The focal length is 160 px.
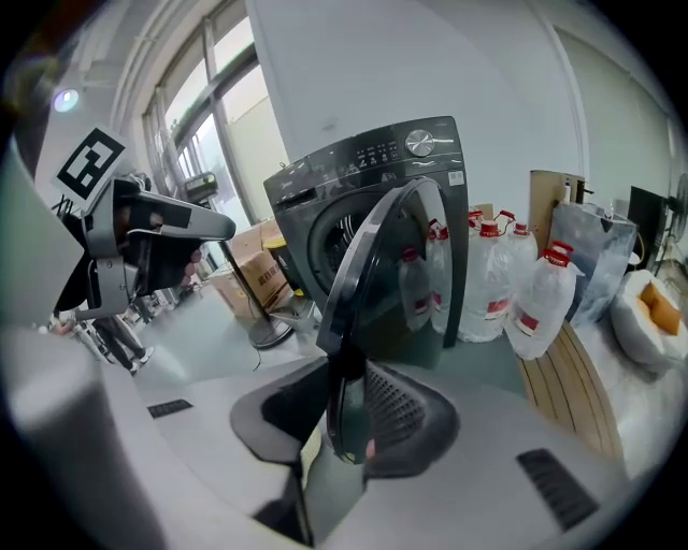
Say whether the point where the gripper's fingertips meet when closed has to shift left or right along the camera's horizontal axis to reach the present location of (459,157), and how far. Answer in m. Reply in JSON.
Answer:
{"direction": "right", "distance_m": 0.280}

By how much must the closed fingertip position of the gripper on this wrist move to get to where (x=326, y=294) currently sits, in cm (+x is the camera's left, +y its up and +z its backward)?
(8.3, -4.3, -59.0)

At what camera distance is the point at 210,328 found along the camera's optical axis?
1.502 m

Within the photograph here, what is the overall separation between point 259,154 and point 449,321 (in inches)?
87.75

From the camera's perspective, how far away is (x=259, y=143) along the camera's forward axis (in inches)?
54.09

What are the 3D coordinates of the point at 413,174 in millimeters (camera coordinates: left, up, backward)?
(-164, 244, -351)

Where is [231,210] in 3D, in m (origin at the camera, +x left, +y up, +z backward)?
(1.642, 0.896, -1.941)

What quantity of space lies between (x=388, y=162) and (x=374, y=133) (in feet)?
0.273

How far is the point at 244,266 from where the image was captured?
1.252m

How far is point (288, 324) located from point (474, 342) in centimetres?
113.6

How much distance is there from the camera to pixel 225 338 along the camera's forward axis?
1.276m

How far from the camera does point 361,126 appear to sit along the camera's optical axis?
0.885 meters

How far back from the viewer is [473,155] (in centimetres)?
76.3

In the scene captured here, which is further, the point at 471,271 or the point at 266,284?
the point at 266,284

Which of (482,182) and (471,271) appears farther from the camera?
(482,182)

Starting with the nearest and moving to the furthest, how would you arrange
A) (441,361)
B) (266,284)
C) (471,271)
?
(471,271) < (441,361) < (266,284)

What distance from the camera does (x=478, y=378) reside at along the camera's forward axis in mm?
504

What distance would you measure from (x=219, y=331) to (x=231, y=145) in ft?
7.242

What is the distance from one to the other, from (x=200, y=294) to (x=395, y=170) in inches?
149.77

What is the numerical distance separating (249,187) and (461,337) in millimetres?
2453

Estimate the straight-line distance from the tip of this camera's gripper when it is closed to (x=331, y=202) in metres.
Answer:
0.433

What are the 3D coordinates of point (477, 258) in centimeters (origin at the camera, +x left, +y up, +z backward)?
(-47.7, 5.3, -49.8)

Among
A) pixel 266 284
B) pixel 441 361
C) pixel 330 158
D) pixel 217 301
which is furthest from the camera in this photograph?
pixel 217 301

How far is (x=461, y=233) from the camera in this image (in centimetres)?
39.5

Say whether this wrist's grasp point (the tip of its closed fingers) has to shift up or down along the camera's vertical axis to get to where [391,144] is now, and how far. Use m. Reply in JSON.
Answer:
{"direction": "up", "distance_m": 0.367}

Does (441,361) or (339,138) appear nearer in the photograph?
(441,361)

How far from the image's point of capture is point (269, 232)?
1.476 meters
